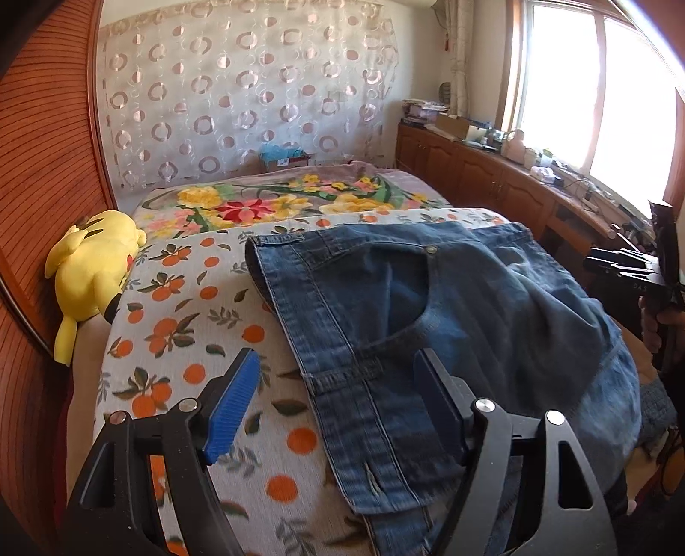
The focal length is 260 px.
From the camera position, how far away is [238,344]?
212 mm

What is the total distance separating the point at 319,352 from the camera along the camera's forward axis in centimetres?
19.6

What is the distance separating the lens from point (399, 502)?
0.117m

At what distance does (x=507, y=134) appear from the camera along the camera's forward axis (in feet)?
4.229

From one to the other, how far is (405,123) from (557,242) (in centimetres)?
146.6

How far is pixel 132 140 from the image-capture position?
118.5cm

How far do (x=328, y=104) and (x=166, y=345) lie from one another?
76.97 inches

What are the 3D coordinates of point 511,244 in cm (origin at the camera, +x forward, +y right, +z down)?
(33.5, 26.9, -6.7)

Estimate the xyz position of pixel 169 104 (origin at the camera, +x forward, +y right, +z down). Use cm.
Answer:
(115.6, -109.0, -120.4)

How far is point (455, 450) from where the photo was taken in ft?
0.205

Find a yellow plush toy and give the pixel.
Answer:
(92, 273)

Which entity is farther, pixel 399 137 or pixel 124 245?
pixel 399 137

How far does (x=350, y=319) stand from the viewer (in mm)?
216

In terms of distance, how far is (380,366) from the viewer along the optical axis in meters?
0.187

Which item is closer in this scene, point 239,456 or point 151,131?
point 239,456

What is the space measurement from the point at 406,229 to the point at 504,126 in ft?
6.263

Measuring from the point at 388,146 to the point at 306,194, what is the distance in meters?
1.342

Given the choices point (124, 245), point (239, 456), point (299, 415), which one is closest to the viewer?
point (239, 456)
